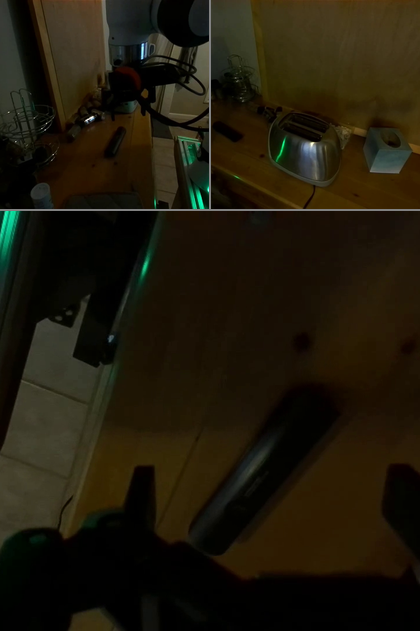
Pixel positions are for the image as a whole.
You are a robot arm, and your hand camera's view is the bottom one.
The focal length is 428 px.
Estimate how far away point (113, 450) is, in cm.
37.6
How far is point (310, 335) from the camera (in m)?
0.312
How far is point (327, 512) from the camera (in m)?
0.389
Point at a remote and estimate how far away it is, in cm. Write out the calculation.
Location: (251, 485)
Edge pixels: (241, 456), (280, 486)
Size in the image = √((280 - 241)² + (486 - 456)²) = 49 px
Actual size ≈ 4.0 cm
Distance = focal length · actual size / size in the image = 428 · 4.0 / 49 = 34.9 cm
